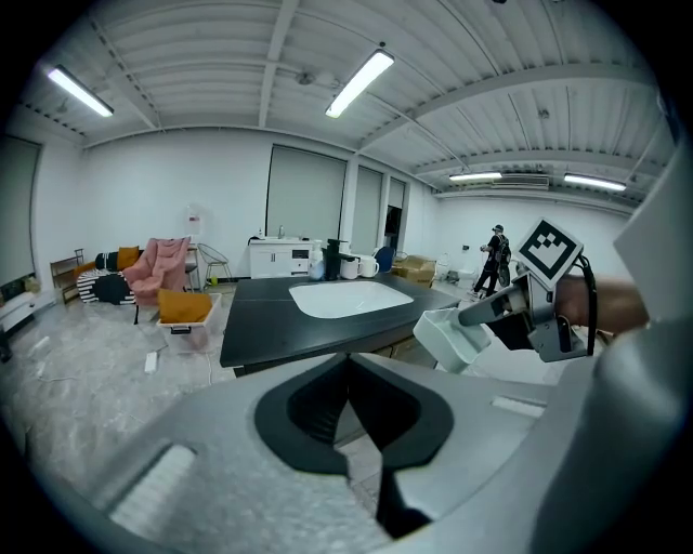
The spot at pixel x=435, y=282 is at a depth of 12.6 ft.
The estimated depth of the spot at pixel x=305, y=235 from the camera is 10.5 ft.
Measured point to point, the spot at pixel x=257, y=170 and the spot at pixel x=305, y=235 are 5.0 ft apart.
In camera coordinates, the spot at pixel x=257, y=170 has a depth of 7.7 ft.
Out of the spot at pixel x=481, y=263 and the spot at pixel x=302, y=162, closest to the camera is the spot at pixel x=302, y=162.
A string stretched from the spot at pixel x=481, y=263 to the spot at pixel x=361, y=146 would measure 13.4 ft.
